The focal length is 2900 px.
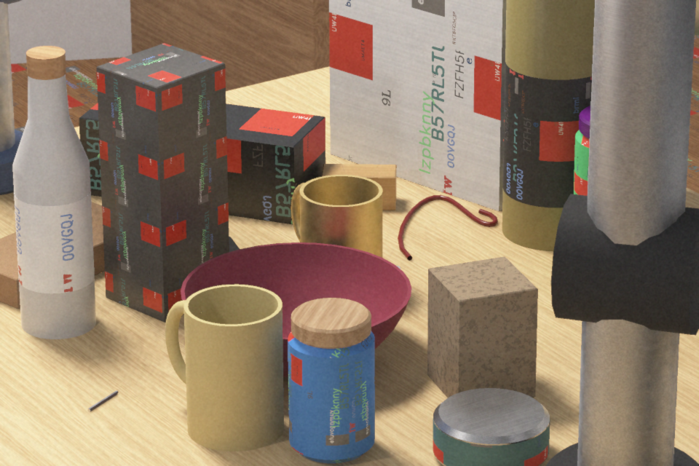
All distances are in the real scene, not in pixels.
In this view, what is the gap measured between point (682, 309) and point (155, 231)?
1.771 feet

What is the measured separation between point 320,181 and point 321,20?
215.0 cm

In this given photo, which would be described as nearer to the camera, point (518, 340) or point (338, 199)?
point (518, 340)

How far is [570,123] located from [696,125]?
234.6 cm

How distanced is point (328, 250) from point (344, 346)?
0.877ft

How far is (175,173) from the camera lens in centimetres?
228.8

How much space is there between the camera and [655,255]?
6.276 feet

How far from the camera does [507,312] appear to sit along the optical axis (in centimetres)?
216.6

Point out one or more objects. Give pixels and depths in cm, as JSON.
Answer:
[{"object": "box", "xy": [161, 173], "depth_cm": 227.6}]

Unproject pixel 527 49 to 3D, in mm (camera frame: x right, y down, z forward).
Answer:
(147, -152, 2391)

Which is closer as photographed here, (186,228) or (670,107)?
(670,107)

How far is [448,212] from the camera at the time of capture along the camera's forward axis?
2.53 metres

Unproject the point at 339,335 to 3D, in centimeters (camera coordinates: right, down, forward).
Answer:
(-0.7, 7.3, 206.4)

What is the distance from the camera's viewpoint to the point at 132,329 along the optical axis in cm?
231.7

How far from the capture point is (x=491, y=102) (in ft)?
8.19

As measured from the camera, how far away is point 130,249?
2329mm

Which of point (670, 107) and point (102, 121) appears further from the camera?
point (102, 121)

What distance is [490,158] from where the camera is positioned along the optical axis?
2.52 m
